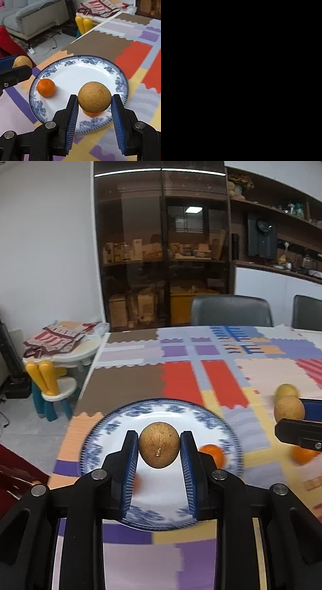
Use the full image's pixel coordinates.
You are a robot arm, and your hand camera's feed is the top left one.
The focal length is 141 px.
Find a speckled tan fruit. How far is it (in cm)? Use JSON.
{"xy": [94, 97], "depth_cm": 10.7}
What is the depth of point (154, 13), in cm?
122.5
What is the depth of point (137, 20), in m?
0.60
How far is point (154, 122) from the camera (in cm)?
22.4
